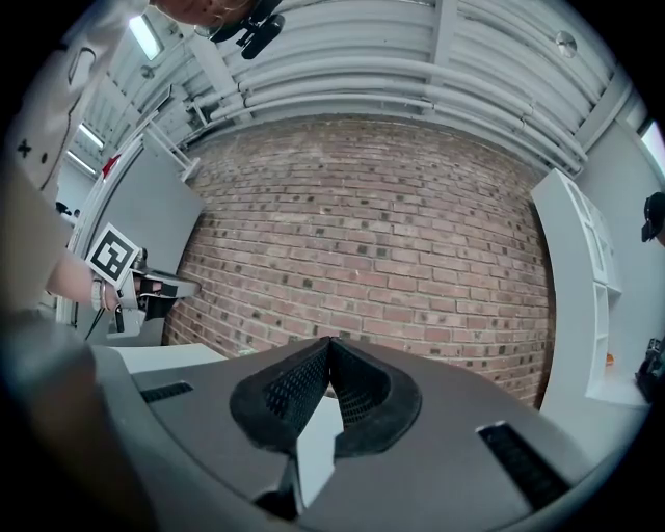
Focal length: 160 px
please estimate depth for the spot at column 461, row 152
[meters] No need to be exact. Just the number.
0.73

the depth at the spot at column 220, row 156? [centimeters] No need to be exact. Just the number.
103

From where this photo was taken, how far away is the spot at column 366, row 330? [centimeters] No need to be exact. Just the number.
55

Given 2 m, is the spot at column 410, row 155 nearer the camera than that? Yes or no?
yes

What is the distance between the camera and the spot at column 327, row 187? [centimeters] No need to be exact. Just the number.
75

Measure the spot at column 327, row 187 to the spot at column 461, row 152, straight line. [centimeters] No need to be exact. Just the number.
95

